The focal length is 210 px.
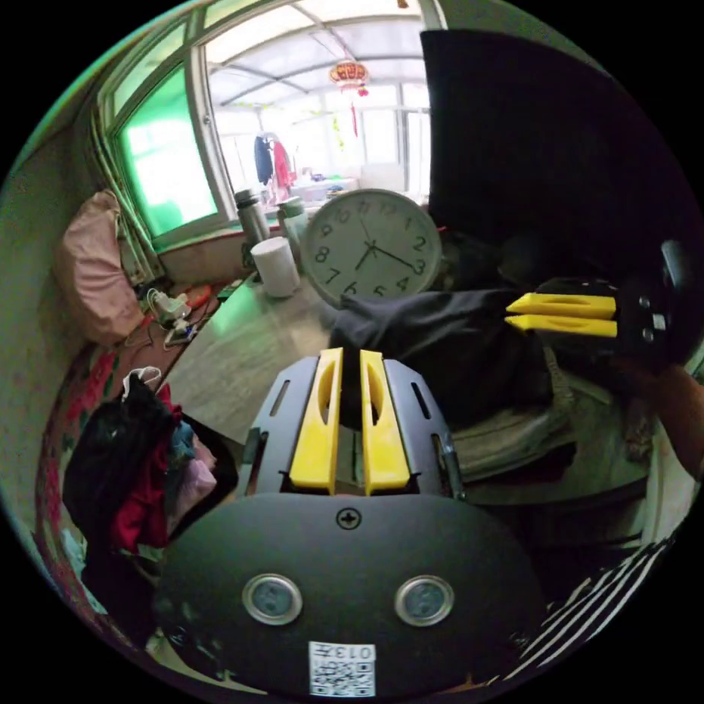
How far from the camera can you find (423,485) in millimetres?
58

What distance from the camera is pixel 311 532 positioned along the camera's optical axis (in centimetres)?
4.1

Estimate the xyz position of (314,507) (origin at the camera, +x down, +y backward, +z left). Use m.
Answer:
(0.041, -0.047, 0.010)

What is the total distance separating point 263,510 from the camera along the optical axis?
4.5 centimetres

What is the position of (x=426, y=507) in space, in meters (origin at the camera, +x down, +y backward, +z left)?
(0.042, -0.046, -0.020)

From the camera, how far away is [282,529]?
4.1 centimetres

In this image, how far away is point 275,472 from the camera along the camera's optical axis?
61mm

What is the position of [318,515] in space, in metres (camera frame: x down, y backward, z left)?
(0.042, -0.045, 0.009)

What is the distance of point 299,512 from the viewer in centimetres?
4.6

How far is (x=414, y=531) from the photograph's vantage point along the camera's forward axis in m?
0.04

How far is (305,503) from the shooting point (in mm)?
48

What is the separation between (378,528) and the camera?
43 mm
